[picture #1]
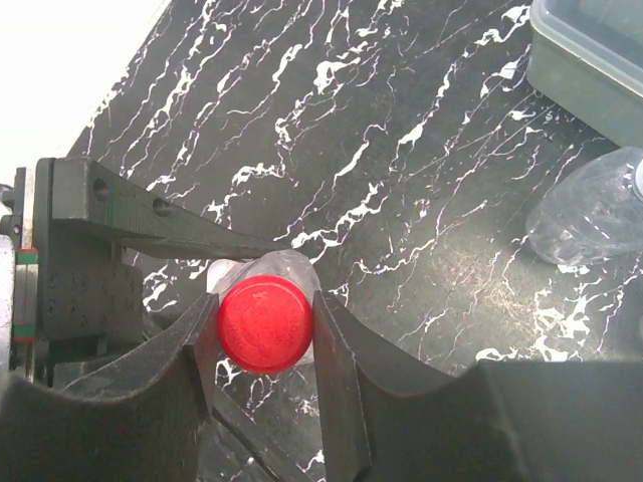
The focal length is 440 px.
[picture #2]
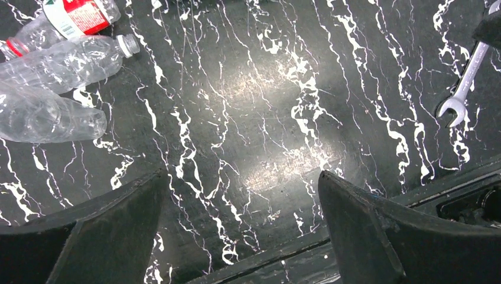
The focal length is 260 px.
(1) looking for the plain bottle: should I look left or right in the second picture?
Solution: left
